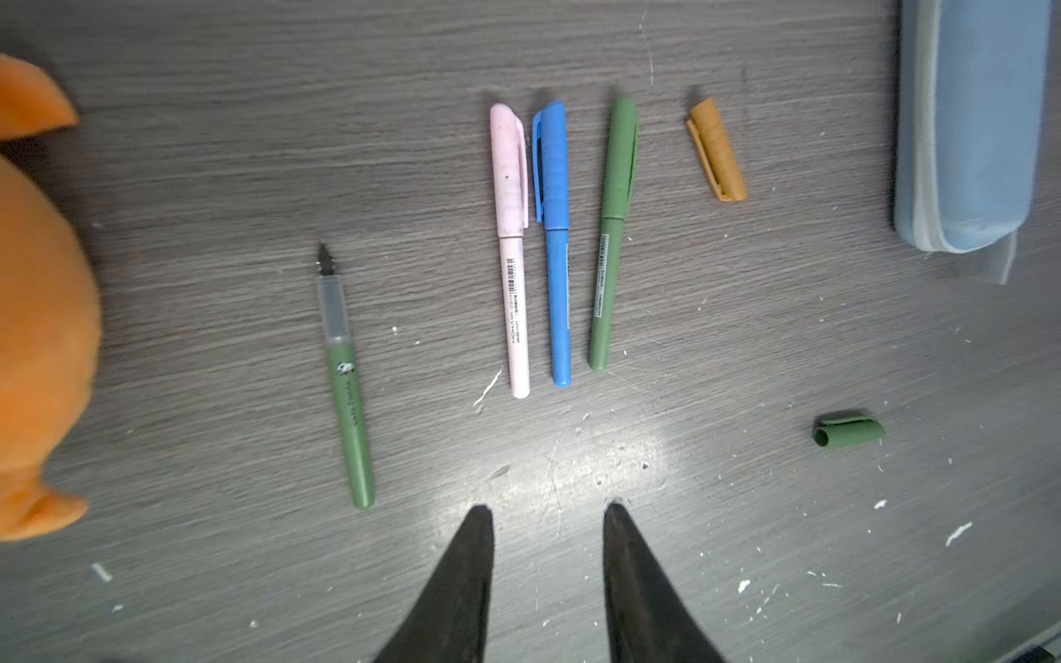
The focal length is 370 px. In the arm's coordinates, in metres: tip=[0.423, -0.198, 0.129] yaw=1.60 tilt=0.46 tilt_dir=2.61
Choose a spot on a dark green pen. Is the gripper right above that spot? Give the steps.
Dark green pen: at (329, 286)
Where the gripper would land: (486, 398)
Offset right in the image ≈ -0.073 m
Offset up in the image ≈ 0.057 m
Image right, in the arm's axes = (cos(yaw), sin(yaw)) = (cos(1.60), sin(1.60)) = (-0.029, 1.000)
Image up, in the arm's axes = (-sin(yaw), cos(yaw)) = (-1.000, -0.029)
Move = offset right × image right + offset up × image up = -0.073 × (-0.029, 1.000) + 0.057 × (-1.000, -0.029) = (-0.055, -0.075) m
Target = tip + move = (0.423, -0.198) + (-0.055, -0.075) = (0.368, -0.273) m
Distance to move = √((-0.055)² + (-0.075)²) = 0.093 m
Lined up (within 0.02 m)? 0.093 ≥ 0.02, so no
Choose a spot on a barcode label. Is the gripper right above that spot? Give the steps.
Barcode label: at (602, 252)
Where the gripper would land: (486, 398)
Offset right in the image ≈ 0.062 m
Offset up in the image ≈ 0.074 m
Image right, in the arm's axes = (cos(yaw), sin(yaw)) = (cos(1.60), sin(1.60)) = (-0.029, 1.000)
Image up, in the arm's axes = (-sin(yaw), cos(yaw)) = (-1.000, -0.029)
Move = offset right × image right + offset up × image up = 0.062 × (-0.029, 1.000) + 0.074 × (-1.000, -0.029) = (-0.076, 0.060) m
Target = tip + move = (0.423, -0.198) + (-0.076, 0.060) = (0.347, -0.138) m
Distance to move = √((-0.076)² + 0.060²) = 0.097 m
Lined up (within 0.02 m)? 0.097 ≥ 0.02, so no
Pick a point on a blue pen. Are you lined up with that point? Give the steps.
Blue pen: at (550, 120)
Where the gripper would land: (486, 398)
Offset right in the image ≈ 0.031 m
Offset up in the image ≈ 0.134 m
Image right, in the arm's axes = (cos(yaw), sin(yaw)) = (cos(1.60), sin(1.60)) = (-0.029, 1.000)
Image up, in the arm's axes = (-sin(yaw), cos(yaw)) = (-1.000, -0.029)
Move = offset right × image right + offset up × image up = 0.031 × (-0.029, 1.000) + 0.134 × (-1.000, -0.029) = (-0.135, 0.027) m
Target = tip + move = (0.423, -0.198) + (-0.135, 0.027) = (0.288, -0.171) m
Distance to move = √((-0.135)² + 0.027²) = 0.138 m
Lined up (within 0.02 m)? 0.138 ≥ 0.02, so no
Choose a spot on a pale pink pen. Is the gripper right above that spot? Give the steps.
Pale pink pen: at (506, 127)
Where the gripper would land: (486, 398)
Offset right in the image ≈ 0.009 m
Offset up in the image ≈ 0.128 m
Image right, in the arm's axes = (cos(yaw), sin(yaw)) = (cos(1.60), sin(1.60)) = (-0.029, 1.000)
Image up, in the arm's axes = (-sin(yaw), cos(yaw)) = (-1.000, -0.029)
Move = offset right × image right + offset up × image up = 0.009 × (-0.029, 1.000) + 0.128 × (-1.000, -0.029) = (-0.128, 0.005) m
Target = tip + move = (0.423, -0.198) + (-0.128, 0.005) = (0.295, -0.193) m
Distance to move = √((-0.128)² + 0.005²) = 0.128 m
Lined up (within 0.02 m)? 0.128 ≥ 0.02, so no
